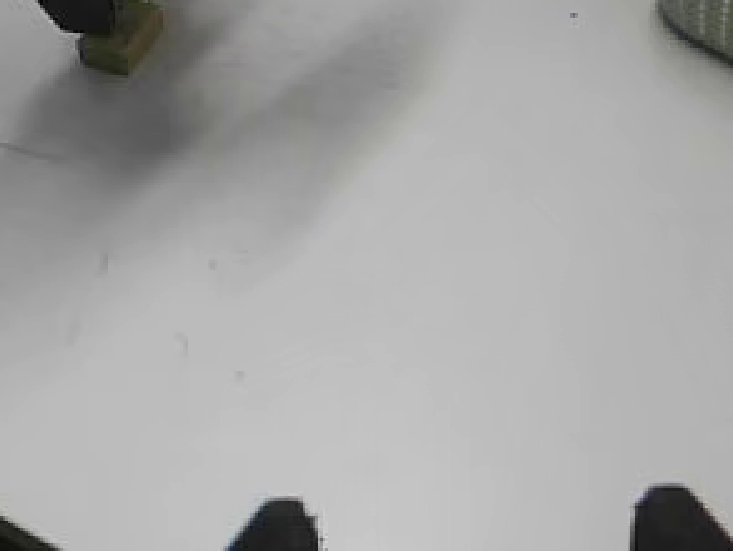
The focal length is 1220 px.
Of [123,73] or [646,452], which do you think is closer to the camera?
[646,452]

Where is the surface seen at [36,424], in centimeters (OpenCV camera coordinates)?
(-10.3, 4.7, 39.9)

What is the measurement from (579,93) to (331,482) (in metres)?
0.20

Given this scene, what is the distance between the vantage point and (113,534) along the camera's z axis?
0.37 meters

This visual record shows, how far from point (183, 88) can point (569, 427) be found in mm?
211

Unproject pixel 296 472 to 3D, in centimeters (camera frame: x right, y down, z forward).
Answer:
(-2.2, 6.1, 38.4)

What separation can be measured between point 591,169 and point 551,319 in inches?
2.97

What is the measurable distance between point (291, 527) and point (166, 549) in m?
0.27

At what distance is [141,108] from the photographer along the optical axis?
19.25 inches

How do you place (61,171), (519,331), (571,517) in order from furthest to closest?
(61,171) > (519,331) > (571,517)

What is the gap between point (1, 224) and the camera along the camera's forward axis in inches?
17.82

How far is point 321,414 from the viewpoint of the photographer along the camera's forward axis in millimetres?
397

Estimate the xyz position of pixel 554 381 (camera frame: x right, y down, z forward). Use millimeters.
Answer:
(62, 35, 403)

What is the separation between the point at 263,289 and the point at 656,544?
1.097ft

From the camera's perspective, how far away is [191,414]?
399 mm

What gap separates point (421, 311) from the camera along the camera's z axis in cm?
42.3

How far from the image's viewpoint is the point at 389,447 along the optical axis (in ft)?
1.28

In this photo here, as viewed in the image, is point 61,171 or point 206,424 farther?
point 61,171

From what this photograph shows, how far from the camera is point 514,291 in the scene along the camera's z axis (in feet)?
1.40

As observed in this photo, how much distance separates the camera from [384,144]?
1.560 ft

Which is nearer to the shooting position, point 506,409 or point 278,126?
point 506,409

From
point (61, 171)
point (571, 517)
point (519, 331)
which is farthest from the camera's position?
point (61, 171)

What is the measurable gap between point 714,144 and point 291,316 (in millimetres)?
182
